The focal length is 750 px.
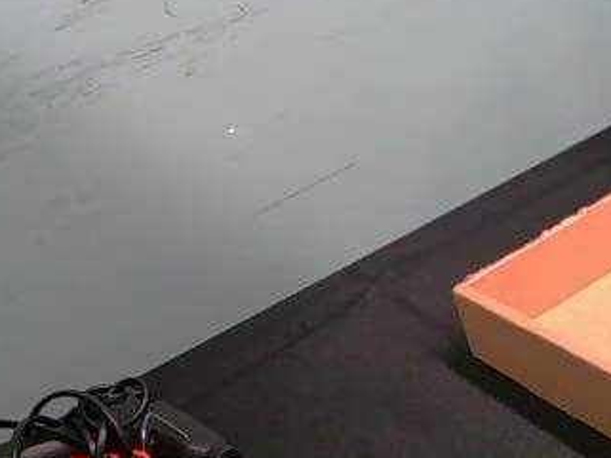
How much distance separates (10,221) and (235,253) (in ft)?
0.729

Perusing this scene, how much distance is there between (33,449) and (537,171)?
14.50 inches

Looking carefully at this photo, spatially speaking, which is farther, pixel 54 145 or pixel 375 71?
pixel 375 71

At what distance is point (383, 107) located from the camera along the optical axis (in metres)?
0.781

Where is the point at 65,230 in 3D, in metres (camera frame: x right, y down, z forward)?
(-0.224, 0.002, 0.681)

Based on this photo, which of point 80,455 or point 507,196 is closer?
point 80,455

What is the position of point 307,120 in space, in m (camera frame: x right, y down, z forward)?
(0.000, -0.107, 0.750)

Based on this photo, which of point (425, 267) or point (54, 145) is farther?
point (54, 145)

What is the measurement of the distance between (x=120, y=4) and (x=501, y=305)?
46.1cm

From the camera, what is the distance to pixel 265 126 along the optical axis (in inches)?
28.89

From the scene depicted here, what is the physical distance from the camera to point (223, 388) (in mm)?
410

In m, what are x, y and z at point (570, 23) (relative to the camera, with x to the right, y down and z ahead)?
(0.282, -0.221, 0.844)

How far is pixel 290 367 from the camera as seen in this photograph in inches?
16.17

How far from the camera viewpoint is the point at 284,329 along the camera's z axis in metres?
0.446

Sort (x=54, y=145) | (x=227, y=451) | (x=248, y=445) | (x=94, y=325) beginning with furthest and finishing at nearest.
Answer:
1. (x=94, y=325)
2. (x=54, y=145)
3. (x=248, y=445)
4. (x=227, y=451)

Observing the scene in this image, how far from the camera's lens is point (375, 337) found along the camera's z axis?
0.413 meters

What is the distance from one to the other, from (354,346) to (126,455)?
0.135 meters

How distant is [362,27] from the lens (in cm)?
74.7

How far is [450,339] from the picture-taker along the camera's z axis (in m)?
0.392

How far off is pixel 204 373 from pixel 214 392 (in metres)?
0.021

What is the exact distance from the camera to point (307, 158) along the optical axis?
2.497ft

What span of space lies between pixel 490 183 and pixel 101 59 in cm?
44.9

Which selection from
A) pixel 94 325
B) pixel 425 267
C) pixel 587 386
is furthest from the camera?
pixel 94 325
